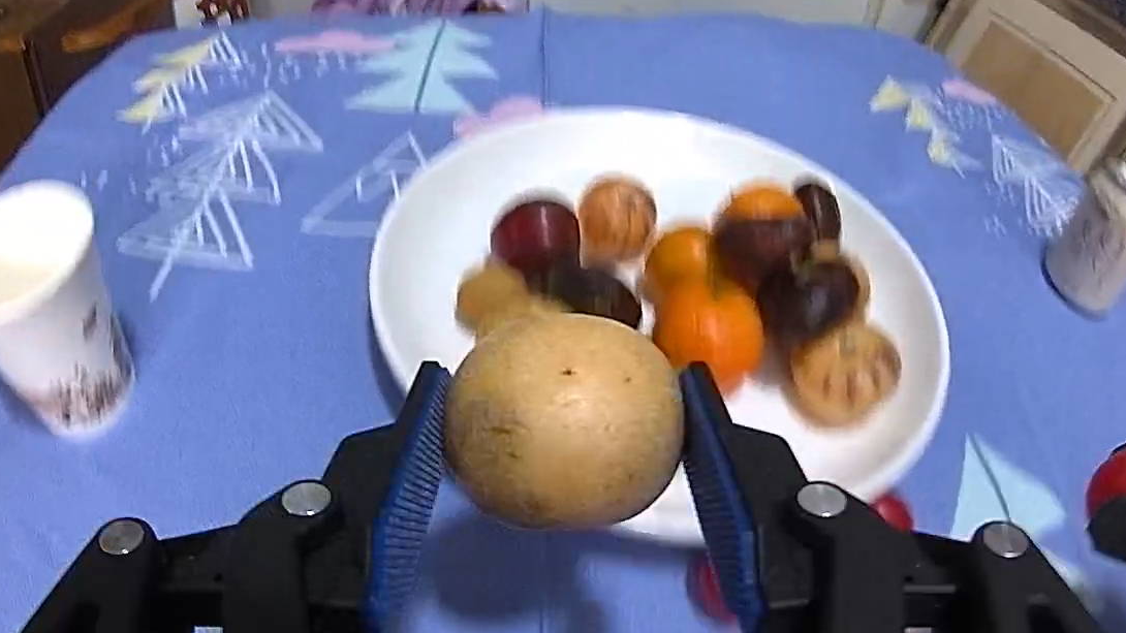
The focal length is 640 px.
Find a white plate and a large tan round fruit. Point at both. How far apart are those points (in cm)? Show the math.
White plate: at (436, 229), depth ≈ 29.0 cm
Large tan round fruit: at (562, 411), depth ≈ 9.9 cm
Offset in the image plane ≈ 6.4 cm
Depth offset = 29.0 − 9.9 = 19.1 cm
Distance = √(offset in the image plane² + depth offset²) = √(6.4² + 19.1²) = 20.1 cm
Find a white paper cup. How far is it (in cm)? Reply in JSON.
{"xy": [17, 272], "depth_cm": 17.0}
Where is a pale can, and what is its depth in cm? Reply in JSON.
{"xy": [1101, 248], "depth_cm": 29.3}
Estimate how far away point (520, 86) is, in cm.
44.0
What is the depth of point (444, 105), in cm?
41.4
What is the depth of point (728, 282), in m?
0.248
